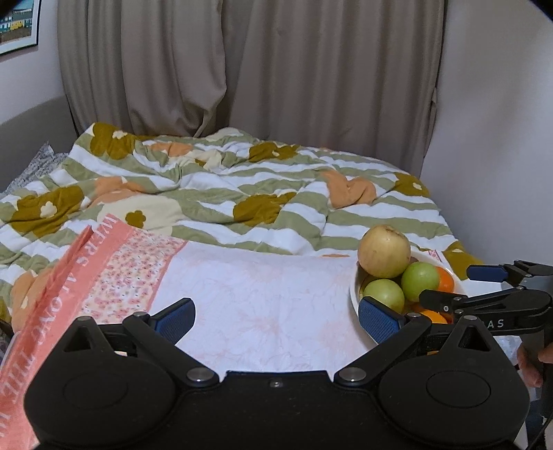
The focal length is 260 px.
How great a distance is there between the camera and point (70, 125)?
1081 mm

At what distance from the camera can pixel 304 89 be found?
1.16m

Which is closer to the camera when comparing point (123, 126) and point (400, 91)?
point (400, 91)

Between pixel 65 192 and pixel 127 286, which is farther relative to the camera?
pixel 65 192

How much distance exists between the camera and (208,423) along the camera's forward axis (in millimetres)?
44

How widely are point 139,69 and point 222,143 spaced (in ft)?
2.09

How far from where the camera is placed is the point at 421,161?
3.979 ft

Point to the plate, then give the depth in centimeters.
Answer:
[356,290], 31.0 centimeters

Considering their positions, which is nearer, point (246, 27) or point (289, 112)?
point (246, 27)

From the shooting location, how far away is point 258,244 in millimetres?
621

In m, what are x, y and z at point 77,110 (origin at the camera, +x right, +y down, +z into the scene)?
(-1.196, -0.786, 1.055)

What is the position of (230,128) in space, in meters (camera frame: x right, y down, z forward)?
(-0.245, -0.594, 1.256)

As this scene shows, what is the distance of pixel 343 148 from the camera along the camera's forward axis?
1358mm

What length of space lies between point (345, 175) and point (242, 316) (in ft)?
2.89

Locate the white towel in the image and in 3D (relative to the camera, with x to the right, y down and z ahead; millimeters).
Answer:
[262,297], at (-18, 72, 329)

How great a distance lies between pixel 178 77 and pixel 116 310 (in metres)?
1.17

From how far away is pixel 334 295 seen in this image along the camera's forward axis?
0.34m

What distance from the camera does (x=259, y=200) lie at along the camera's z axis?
0.78 metres

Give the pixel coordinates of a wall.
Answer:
(501, 138)

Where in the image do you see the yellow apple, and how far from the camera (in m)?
(383, 251), 0.288 m

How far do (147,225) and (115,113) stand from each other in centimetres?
98.8
